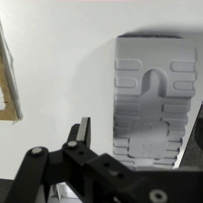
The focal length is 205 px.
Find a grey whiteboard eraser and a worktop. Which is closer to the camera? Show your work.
Grey whiteboard eraser: pixel (153, 108), depth ≈ 14.2 cm
Worktop: pixel (49, 78), depth ≈ 19.8 cm
Comparison: 14.2 < 19.8
Closer: grey whiteboard eraser
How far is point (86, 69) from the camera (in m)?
0.189
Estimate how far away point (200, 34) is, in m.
0.162
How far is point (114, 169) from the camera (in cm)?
9.2
